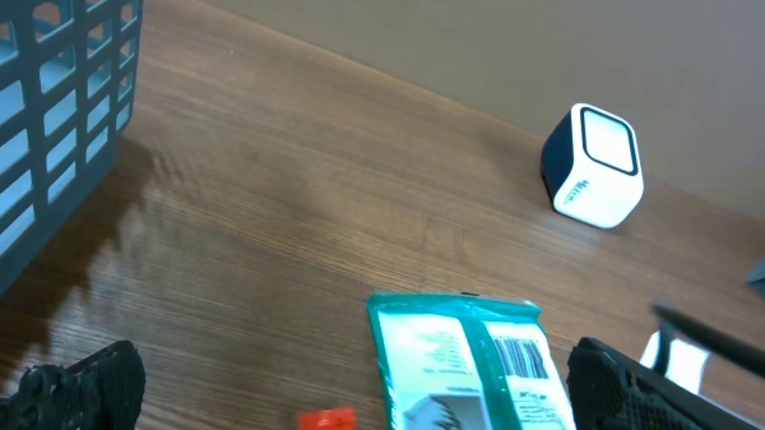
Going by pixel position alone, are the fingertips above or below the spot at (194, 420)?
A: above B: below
A
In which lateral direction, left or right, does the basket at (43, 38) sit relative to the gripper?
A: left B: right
A
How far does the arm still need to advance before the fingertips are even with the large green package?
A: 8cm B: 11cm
B
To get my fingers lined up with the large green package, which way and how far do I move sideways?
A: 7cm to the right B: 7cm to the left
A
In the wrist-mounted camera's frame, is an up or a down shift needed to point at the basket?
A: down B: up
B
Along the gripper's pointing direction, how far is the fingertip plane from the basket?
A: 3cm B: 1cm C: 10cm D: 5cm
C
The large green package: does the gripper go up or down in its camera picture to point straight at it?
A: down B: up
A
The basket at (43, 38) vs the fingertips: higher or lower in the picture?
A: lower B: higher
B
